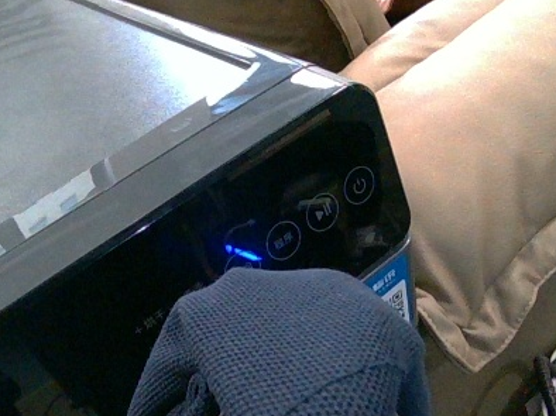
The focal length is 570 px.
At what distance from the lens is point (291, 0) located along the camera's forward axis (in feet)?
1.99

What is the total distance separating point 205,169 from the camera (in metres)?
0.23

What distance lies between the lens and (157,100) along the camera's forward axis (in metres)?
0.30

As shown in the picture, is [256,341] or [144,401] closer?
[256,341]

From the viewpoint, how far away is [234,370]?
7.2 centimetres

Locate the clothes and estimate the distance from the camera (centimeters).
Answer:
[291, 353], 7.3 centimeters

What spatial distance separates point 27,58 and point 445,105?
31.8 centimetres

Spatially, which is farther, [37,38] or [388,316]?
[37,38]

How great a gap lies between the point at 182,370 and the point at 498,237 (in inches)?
14.08

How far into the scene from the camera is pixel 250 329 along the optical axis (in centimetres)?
7.9

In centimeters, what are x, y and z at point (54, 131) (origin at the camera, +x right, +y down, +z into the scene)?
(-12.5, -4.2, 30.8)

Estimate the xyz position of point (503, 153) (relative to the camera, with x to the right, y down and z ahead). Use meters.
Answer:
(0.163, -0.039, 0.425)

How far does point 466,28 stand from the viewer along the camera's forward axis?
558 millimetres

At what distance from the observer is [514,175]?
0.42 meters

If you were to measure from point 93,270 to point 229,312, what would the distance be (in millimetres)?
139

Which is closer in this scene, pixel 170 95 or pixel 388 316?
pixel 388 316

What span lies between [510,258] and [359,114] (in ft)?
0.69

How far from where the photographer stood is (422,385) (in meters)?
0.10
